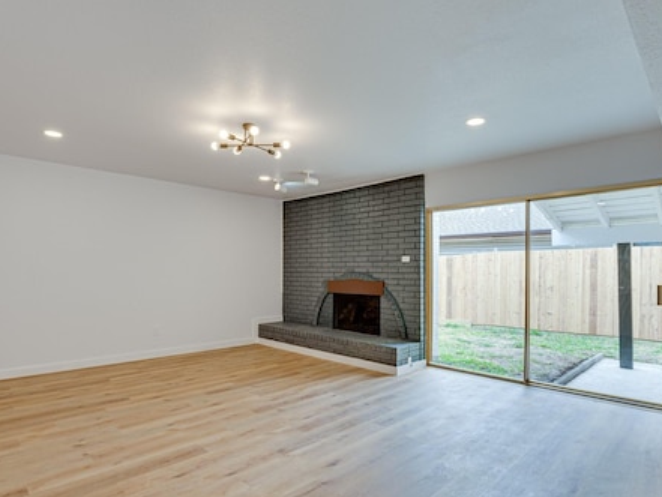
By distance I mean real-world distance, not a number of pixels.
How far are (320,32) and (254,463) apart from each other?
8.52ft

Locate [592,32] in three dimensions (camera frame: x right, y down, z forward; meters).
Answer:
(1.37, -1.13, 2.14)

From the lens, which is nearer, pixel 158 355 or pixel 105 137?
pixel 105 137

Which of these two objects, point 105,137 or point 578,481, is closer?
point 578,481

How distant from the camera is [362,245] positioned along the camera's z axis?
5844 millimetres

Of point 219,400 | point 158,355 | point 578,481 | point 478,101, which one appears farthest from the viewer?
point 158,355

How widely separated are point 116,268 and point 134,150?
1.77 m

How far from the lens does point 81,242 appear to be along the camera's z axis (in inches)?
191

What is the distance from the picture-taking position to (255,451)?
8.48 feet

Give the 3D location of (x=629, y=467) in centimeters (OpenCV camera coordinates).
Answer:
(191, 141, 244)

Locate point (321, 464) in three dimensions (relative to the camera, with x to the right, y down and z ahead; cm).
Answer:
(-6, 140, 241)

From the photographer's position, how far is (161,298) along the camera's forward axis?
217 inches

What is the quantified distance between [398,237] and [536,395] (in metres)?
2.50

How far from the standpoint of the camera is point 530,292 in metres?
4.36

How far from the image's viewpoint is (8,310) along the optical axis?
4.28m

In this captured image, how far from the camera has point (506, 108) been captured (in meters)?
3.11

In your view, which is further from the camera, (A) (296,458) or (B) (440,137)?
(B) (440,137)

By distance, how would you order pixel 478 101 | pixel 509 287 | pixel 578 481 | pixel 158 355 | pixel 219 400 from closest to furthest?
pixel 578 481
pixel 478 101
pixel 219 400
pixel 509 287
pixel 158 355

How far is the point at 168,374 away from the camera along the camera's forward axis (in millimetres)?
4497

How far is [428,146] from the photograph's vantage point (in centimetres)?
405

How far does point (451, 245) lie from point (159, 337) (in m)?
4.27

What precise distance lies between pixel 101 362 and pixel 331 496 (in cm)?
412

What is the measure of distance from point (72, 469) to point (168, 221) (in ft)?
12.7
